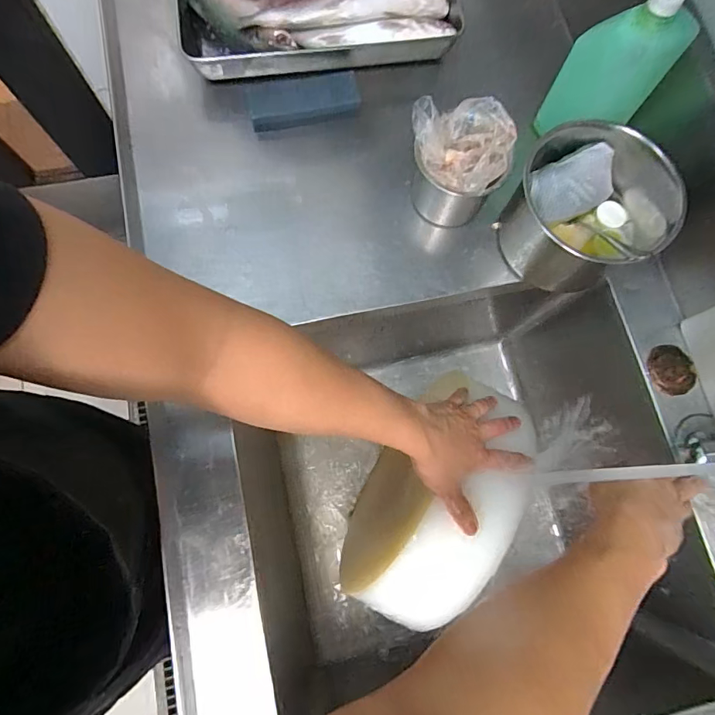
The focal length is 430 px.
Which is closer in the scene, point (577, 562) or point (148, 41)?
point (577, 562)

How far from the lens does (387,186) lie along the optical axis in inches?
23.57

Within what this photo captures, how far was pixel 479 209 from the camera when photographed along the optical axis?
584 millimetres

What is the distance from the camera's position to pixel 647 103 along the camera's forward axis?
0.519 metres

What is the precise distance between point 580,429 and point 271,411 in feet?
1.665

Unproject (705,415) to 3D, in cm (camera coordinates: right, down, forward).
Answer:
(42.5, 7.1, 53.1)

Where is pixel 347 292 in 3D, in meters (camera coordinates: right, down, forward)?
(-0.013, -0.084, 0.557)

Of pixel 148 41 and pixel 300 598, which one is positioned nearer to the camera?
pixel 148 41

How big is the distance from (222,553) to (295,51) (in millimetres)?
636

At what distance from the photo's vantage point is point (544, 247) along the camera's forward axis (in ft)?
1.668

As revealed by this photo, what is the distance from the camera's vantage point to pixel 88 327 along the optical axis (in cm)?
22.2

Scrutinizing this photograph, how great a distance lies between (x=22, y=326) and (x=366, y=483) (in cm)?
70.3

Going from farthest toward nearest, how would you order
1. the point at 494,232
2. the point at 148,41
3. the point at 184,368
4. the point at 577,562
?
1. the point at 148,41
2. the point at 494,232
3. the point at 577,562
4. the point at 184,368

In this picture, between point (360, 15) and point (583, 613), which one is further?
point (360, 15)

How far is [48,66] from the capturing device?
814 millimetres

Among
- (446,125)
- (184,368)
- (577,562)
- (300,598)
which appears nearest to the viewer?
(184,368)

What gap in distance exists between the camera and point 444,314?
0.922 m

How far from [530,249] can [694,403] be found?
0.281m

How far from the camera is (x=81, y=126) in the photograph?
916mm

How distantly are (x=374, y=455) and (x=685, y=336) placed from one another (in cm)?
53.1

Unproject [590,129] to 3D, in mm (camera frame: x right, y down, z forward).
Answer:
(269, -263, 502)

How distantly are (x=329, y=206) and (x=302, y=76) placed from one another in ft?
0.637

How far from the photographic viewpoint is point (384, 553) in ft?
1.799
